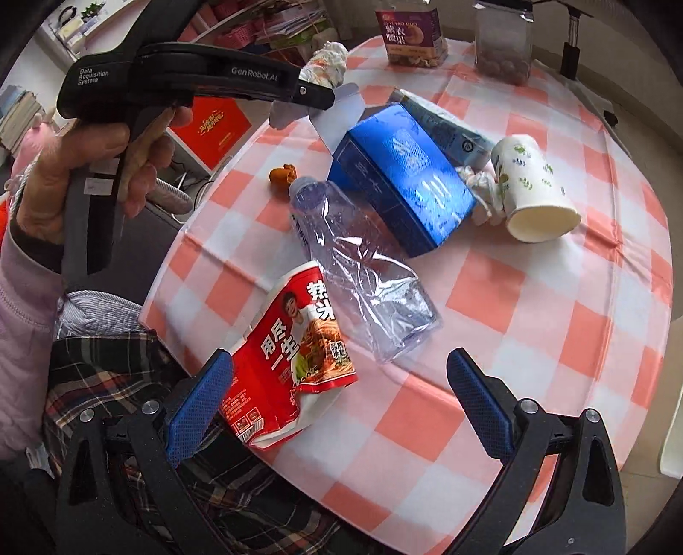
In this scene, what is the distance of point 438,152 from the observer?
177 mm

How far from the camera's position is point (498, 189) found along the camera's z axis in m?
0.17

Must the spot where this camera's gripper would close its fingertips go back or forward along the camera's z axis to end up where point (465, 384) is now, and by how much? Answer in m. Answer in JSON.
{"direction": "back", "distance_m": 0.040}

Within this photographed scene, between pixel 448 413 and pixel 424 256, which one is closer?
pixel 448 413

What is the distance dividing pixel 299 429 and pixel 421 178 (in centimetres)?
19.9

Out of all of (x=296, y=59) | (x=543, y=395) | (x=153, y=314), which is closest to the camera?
(x=543, y=395)

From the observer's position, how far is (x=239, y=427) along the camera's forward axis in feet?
0.57

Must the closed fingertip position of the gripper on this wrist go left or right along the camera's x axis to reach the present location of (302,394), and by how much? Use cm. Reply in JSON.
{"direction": "left", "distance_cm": 2.6}

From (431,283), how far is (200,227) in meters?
0.30

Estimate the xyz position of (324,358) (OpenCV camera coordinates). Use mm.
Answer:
(-10, 47, 151)

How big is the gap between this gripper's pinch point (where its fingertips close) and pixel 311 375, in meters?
0.04

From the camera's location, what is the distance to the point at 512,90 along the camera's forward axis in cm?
25.3

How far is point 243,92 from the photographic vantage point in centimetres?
10.4

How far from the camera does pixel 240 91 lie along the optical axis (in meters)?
0.10

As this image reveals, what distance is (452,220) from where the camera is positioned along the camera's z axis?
0.581ft

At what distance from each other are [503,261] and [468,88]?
0.28 metres

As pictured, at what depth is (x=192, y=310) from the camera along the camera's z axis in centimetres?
27.9

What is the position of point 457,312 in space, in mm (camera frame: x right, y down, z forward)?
(91, 26, 193)

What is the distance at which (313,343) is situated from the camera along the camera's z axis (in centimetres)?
16.2

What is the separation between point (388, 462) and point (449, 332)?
11.4cm

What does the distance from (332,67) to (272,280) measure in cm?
20.3

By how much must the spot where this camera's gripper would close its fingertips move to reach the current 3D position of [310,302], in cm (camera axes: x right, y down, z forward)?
(-2.1, -2.2, 3.7)

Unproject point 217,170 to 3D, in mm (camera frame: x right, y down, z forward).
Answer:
(-463, -406, 840)

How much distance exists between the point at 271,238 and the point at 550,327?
11.13 inches

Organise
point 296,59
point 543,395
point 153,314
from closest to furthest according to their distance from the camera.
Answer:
point 543,395, point 153,314, point 296,59

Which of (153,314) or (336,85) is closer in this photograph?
(336,85)

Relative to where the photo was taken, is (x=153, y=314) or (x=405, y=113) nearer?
(x=405, y=113)
